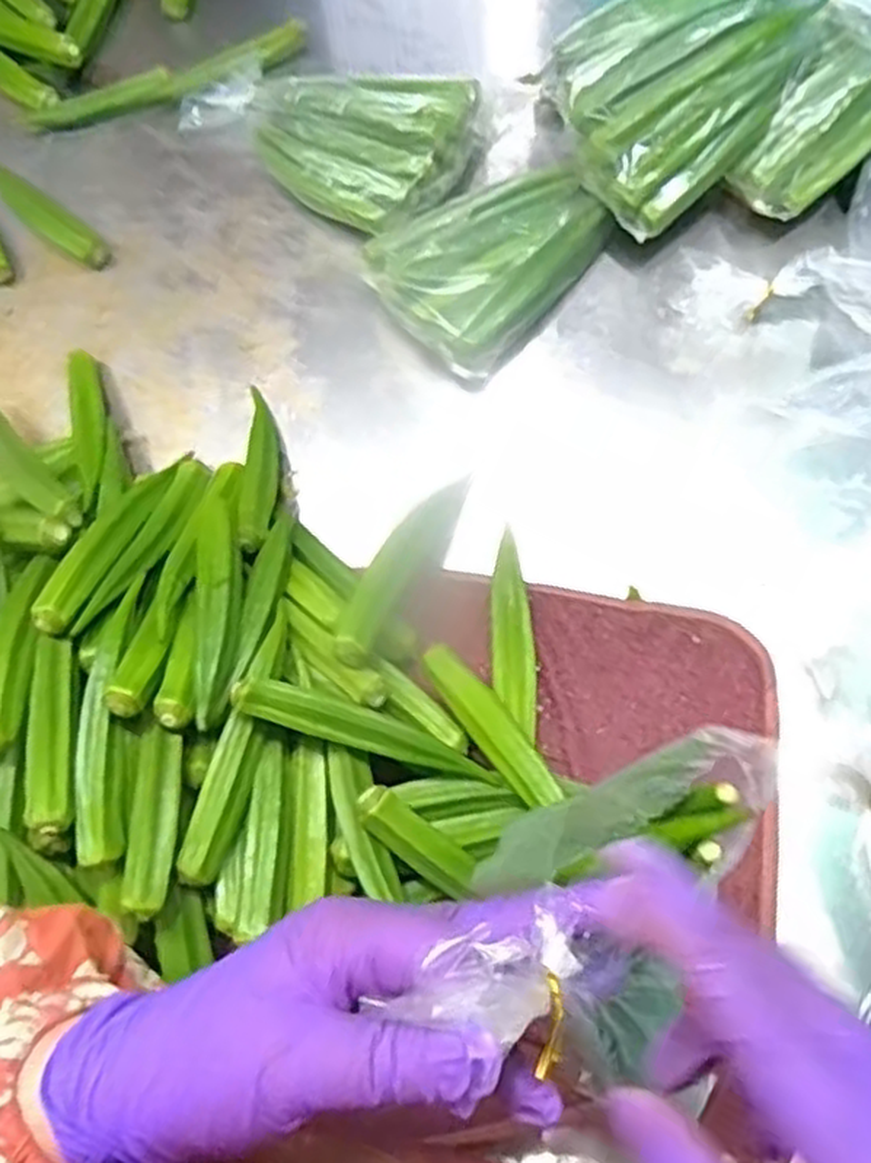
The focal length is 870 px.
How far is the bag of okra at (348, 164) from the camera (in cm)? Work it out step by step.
Edge pixels: (180, 126), (478, 126)
True span ≈ 21.3 cm
Apparent span = 478 - 180 = 298 px
Depth = focal length * true span / apparent span = 870 * 21.3 / 298 = 62.2 cm
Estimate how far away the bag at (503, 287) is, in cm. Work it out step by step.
Edge pixels: (404, 331), (574, 171)
True span ≈ 15.3 cm
Apparent span = sqrt((574 - 404)^2 + (331 - 171)^2) = 233 px
Depth = focal length * true span / apparent span = 870 * 15.3 / 233 = 57.1 cm
